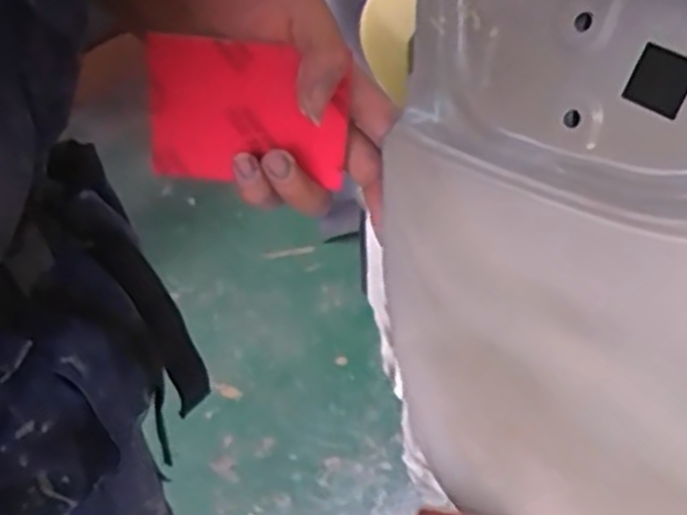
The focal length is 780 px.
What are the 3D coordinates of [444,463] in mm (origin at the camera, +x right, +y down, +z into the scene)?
(46, 95, 359)

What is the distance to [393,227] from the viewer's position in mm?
377

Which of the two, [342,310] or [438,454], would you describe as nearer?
[438,454]

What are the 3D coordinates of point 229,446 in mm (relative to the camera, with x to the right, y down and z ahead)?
(-213, 355, 1453)

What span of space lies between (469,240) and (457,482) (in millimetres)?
110

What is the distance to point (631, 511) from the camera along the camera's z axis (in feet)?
0.964

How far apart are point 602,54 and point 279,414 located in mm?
1250

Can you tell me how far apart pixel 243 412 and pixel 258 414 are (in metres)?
0.030

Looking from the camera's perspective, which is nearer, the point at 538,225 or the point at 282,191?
the point at 538,225

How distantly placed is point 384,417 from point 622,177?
1193 mm

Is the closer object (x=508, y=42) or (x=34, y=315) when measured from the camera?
(x=508, y=42)

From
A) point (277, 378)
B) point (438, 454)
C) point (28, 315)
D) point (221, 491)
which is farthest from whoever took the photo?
point (277, 378)

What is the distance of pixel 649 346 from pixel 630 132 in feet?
0.336

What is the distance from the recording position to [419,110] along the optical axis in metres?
0.392

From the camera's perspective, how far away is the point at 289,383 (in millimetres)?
1555

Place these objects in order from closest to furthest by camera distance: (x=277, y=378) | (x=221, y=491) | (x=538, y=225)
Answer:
(x=538, y=225)
(x=221, y=491)
(x=277, y=378)

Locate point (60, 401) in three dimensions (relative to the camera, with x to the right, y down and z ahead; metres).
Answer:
(-0.165, 0.084, 0.451)

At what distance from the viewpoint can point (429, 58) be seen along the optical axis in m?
0.390

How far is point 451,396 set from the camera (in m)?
0.351

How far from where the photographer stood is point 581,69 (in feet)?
1.148

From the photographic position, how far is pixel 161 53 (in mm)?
375

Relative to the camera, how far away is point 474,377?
1.120ft

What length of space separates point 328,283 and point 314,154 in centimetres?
130.0
